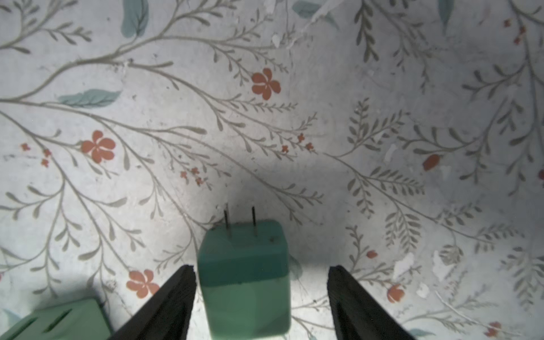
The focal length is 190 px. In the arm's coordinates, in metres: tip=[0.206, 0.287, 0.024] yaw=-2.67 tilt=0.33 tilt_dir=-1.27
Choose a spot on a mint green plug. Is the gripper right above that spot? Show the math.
Mint green plug: pixel (244, 276)
Spot straight below the gripper: (267, 276)
Gap right in the image: about -0.010 m
Gap up in the image: about 0.009 m
Image right, in the arm's axes = (cos(yaw), sin(yaw)) = (cos(-2.67), sin(-2.67)) = (-0.891, -0.454)
Image up, in the arm's axes = (-sin(yaw), cos(yaw)) = (0.454, -0.891)
Move = gap right * image right + gap up * image up = -0.010 * (-0.891, -0.454) + 0.009 * (0.454, -0.891) = (0.013, -0.003) m
Goal = tip + move = (0.206, 0.287) + (0.013, -0.003) = (0.219, 0.284) m
Distance to move = sqrt(0.013^2 + (-0.003)^2) = 0.013 m
Lined up (within 0.02 m)? 0.013 < 0.02, so yes
